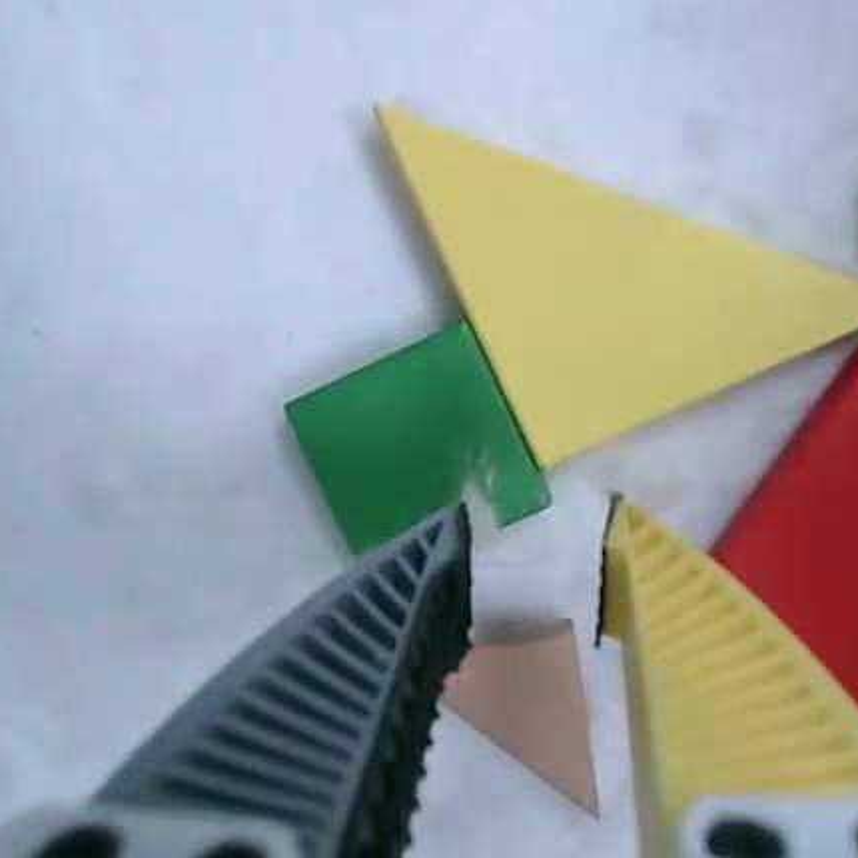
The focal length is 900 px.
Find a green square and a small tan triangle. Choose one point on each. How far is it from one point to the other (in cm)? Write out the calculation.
Green square: at (414, 435), depth ≈ 15.8 cm
Small tan triangle: at (527, 705), depth ≈ 16.5 cm
Difference in the image plane ≈ 5.4 cm
Depth difference = 16.5 - 15.8 = 0.7 cm
Straight-line distance = √(difference in the image plane² + depth difference²) = √(5.4² + 0.7²) = 5.4 cm
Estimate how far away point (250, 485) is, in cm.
16.6
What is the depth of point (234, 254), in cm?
16.4
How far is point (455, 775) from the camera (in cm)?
16.7
